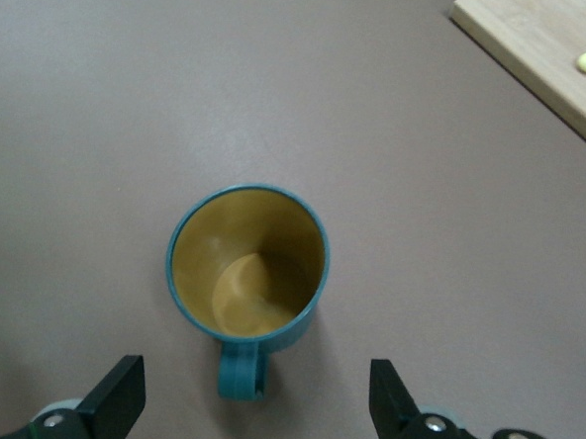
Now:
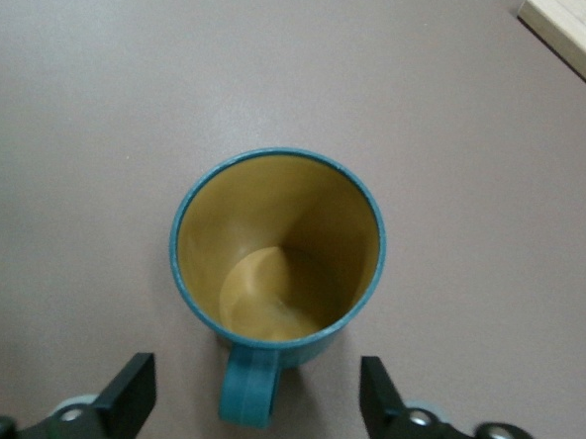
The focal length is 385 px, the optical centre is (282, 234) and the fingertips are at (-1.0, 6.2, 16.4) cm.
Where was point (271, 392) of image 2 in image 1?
[255, 374]
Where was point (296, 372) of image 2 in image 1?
[281, 355]
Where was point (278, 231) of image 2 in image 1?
[254, 242]
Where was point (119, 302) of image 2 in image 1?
[128, 315]
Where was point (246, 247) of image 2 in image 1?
[230, 258]
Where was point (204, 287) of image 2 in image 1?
[197, 298]
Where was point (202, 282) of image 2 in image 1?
[195, 294]
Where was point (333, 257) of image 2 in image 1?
[301, 258]
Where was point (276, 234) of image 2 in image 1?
[253, 244]
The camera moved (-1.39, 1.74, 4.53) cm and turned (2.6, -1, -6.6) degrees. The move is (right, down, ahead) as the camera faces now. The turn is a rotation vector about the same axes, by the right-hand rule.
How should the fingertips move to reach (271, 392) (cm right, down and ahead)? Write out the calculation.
Match in image 1: (255, 374)
Lens distortion: small
With the camera's turn undone = (255, 374) rotated by (-2.6, 1, 6.6) degrees = (244, 390)
Parallax in x = 244 - 271 = -27 px
Pixels from centre = 244 - 282 = -38 px
Depth = (focal length * move right - pixels from centre * move ahead) / parallax = (385 * (-1.39) - (-38) * 4.53) / (-27) = (-535.15 - (-172.14)) / (-27) = -363.01 / (-27) = 13.4 cm
Right of the camera = (x - centre x) * depth / focal length = (271 - 282) * 13.4 / 385 = -0.4 cm
Down from the camera = (y - centre y) * depth / focal length = (392 - 234) * 13.4 / 385 = 5.5 cm
Offset = (right, down, depth) - fingertips = (-0.4, 5.5, 13.4) - (-1.0, 6.2, 16.4) = (0.6, -0.7, -3.0) cm
If I closed now, would that point be between the fingertips? maybe
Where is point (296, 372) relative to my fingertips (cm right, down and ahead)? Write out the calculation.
Match in image 1: (281, 355)
Lens distortion: small
With the camera's turn undone = (281, 355) rotated by (-2.6, 1, 6.6) degrees = (273, 374)
Parallax in x = 273 - 296 = -23 px
Pixels from centre = 273 - 282 = -9 px
Depth = (focal length * move right - pixels from centre * move ahead) / parallax = (385 * (-1.39) - (-9) * 4.53) / (-23) = (-535.15 - (-40.77)) / (-23) = -494.38 / (-23) = 21.5 cm
Right of the camera = (x - centre x) * depth / focal length = (296 - 282) * 21.5 / 385 = 0.8 cm
Down from the camera = (y - centre y) * depth / focal length = (372 - 234) * 21.5 / 385 = 7.7 cm
Offset = (right, down, depth) - fingertips = (0.8, 7.7, 21.5) - (-1.0, 6.2, 16.4) = (1.8, 1.5, 5.1) cm
If I closed now, would that point be between the fingertips? no
